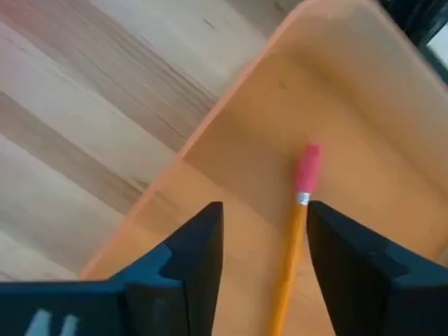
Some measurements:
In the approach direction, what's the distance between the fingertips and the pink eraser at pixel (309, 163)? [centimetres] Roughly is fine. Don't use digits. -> seven centimetres
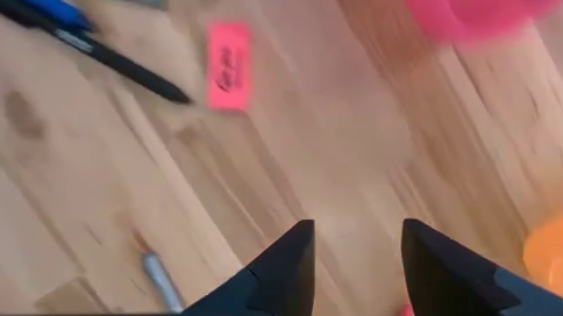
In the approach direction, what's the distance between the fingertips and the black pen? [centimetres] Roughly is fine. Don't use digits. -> fourteen centimetres
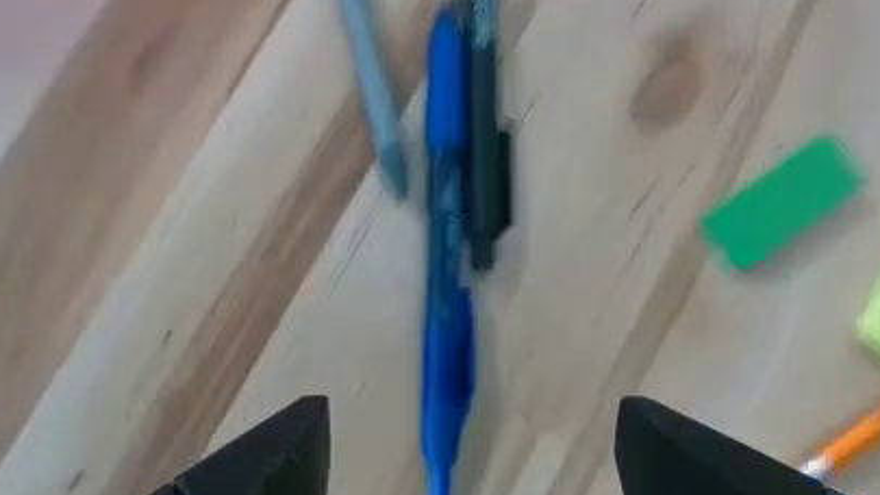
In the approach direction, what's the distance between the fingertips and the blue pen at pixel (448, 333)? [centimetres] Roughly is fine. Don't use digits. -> eight centimetres
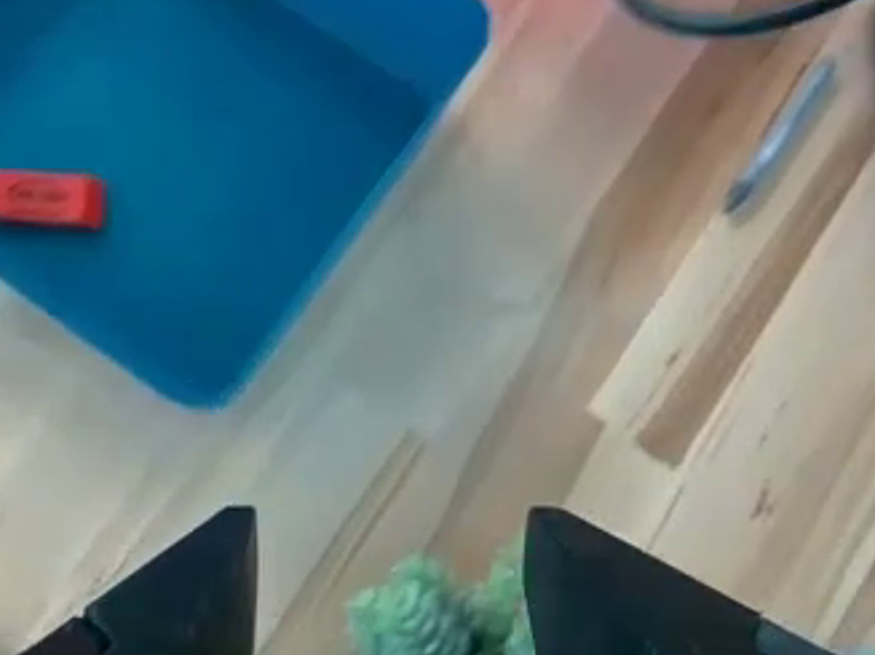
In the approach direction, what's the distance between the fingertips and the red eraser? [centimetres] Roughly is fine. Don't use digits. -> twenty-seven centimetres
